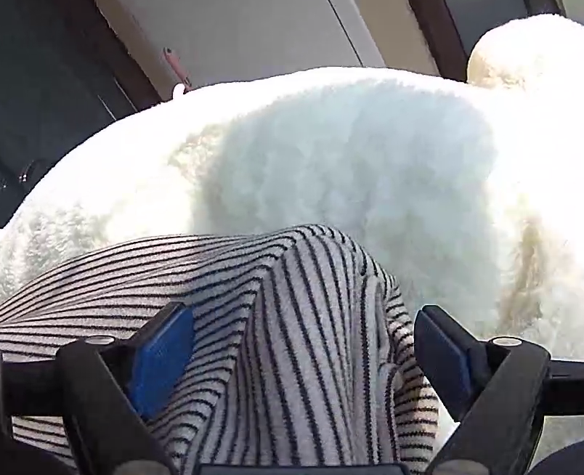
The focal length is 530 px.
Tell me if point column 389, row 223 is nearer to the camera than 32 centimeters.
Yes.
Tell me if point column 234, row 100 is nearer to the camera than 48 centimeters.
Yes.
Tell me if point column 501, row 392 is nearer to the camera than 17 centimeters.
Yes.
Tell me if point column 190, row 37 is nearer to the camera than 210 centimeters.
Yes.
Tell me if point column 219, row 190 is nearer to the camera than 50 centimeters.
Yes.
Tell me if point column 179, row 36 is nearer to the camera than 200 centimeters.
Yes.
